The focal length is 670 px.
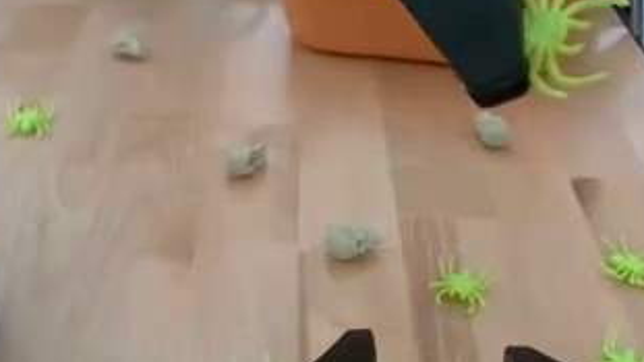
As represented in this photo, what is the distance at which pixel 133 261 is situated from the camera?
11.85 inches

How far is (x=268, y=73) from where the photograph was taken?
42.3 cm

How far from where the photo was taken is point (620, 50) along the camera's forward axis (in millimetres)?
459

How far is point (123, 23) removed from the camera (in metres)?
0.467

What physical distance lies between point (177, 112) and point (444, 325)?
0.201m

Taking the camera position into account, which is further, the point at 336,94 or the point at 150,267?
the point at 336,94

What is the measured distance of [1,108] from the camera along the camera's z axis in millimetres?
390

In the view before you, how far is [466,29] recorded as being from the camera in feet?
0.434

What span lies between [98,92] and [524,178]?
24.6 cm

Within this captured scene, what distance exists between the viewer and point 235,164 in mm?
346

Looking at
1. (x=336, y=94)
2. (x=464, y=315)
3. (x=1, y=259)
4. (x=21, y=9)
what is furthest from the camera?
(x=21, y=9)

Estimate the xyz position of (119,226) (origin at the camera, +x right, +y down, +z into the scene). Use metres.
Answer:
(-0.093, 0.022, 0.319)

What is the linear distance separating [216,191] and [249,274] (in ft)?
0.192

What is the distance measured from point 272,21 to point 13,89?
6.64 inches

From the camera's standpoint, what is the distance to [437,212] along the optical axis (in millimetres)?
328

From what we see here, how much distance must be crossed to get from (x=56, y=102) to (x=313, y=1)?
6.24 inches

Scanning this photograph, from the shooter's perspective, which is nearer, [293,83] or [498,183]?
[498,183]

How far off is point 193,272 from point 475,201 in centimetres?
14.1

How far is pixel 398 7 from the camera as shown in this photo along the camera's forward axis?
1.328 feet

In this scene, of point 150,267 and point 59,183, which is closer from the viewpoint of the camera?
point 150,267

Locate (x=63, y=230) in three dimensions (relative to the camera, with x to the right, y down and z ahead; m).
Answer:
(-0.118, 0.024, 0.316)

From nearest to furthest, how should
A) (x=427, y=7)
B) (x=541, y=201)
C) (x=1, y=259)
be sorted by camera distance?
(x=427, y=7)
(x=1, y=259)
(x=541, y=201)

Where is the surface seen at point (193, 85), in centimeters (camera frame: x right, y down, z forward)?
(-7.4, -5.5, 41.1)
